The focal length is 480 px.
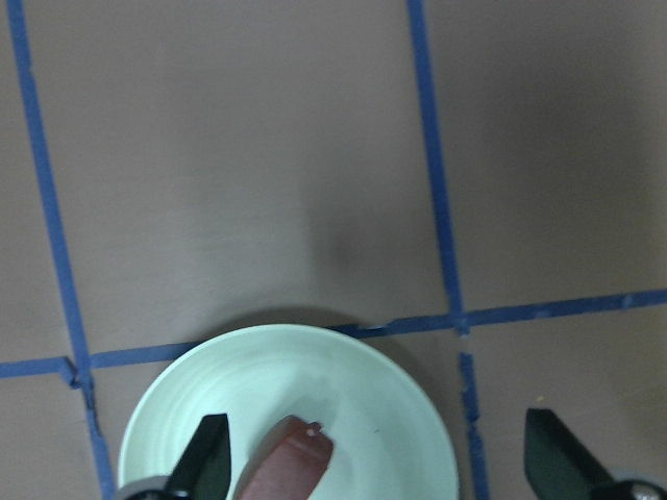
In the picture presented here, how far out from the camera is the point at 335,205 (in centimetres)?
28.2

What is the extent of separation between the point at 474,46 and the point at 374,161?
8.5 centimetres

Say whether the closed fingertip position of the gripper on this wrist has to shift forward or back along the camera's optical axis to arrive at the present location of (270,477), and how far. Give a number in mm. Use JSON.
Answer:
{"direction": "forward", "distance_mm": 90}

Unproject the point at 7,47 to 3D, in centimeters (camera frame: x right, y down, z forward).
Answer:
(-18.7, -11.7, 27.3)

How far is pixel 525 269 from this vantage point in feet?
0.937

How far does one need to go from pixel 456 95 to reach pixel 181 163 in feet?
0.533

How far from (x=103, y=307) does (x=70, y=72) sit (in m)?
0.138

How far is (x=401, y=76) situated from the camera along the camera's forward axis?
0.897 feet

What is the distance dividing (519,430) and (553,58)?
0.220 m

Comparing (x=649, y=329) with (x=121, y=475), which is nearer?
(x=121, y=475)

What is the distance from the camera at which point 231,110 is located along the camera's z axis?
27.7 centimetres

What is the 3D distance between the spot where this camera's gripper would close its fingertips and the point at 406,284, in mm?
135

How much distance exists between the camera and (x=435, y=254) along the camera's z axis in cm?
28.5

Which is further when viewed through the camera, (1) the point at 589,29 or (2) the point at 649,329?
(2) the point at 649,329

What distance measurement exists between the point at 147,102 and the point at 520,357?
266 mm

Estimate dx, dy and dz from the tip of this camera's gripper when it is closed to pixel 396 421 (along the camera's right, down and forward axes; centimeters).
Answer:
(2.4, 4.4, 13.0)

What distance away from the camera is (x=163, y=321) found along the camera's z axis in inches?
11.51

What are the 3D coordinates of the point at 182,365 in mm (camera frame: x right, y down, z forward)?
(-84, 62, 266)

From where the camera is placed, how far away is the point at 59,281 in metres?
0.289

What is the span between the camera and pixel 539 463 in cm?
13.7

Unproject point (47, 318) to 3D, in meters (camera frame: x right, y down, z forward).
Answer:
(-0.175, 0.040, 0.292)

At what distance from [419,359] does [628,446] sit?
0.143m

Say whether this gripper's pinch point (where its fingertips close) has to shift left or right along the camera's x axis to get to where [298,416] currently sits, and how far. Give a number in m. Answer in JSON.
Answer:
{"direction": "left", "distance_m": 0.035}

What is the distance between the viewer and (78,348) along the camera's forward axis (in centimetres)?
29.5
